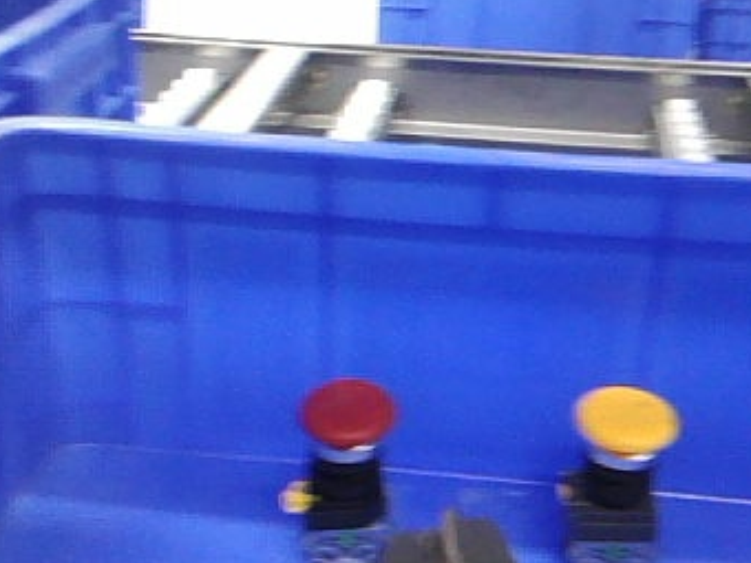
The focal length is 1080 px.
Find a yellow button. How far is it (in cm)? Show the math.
Location: (628, 422)
Endpoints: (577, 421), (679, 421)
Apparent span = 679 - 577 = 102 px
True span ≈ 3.8 cm
Depth = focal length · true span / apparent span = 1080 · 3.8 / 102 = 40.2 cm
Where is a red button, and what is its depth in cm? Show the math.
Location: (347, 413)
Endpoints: (301, 412), (394, 412)
Apparent span = 394 - 301 = 93 px
True span ≈ 3.5 cm
Depth = focal length · true span / apparent span = 1080 · 3.5 / 93 = 40.6 cm
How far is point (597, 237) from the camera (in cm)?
42.4
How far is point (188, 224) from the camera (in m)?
0.44
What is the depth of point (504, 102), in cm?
104.1
